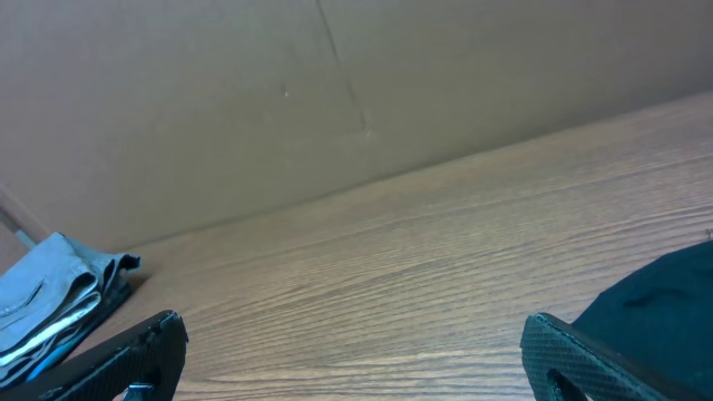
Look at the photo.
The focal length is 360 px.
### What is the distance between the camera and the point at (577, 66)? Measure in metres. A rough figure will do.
It's about 0.52 metres away.

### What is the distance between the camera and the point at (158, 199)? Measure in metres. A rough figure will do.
It's about 0.74 metres away.

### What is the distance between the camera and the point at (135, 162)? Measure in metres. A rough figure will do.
It's about 0.69 metres away.

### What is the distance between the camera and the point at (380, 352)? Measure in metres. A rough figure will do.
It's about 0.32 metres away.

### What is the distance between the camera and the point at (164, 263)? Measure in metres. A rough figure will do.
It's about 0.68 metres away.

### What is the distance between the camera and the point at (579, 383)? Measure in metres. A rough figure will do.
It's about 0.07 metres away.

